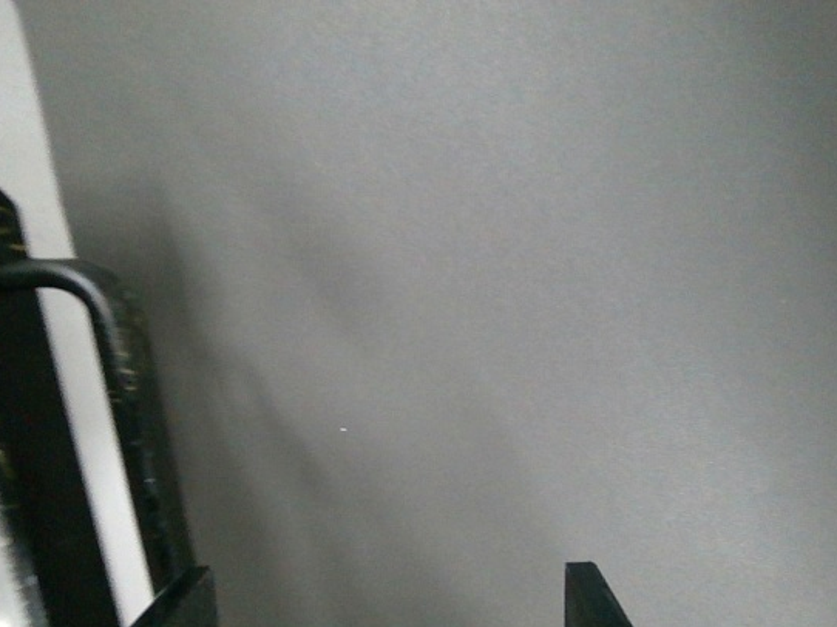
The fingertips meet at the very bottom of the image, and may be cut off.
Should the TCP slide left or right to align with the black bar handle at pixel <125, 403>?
left
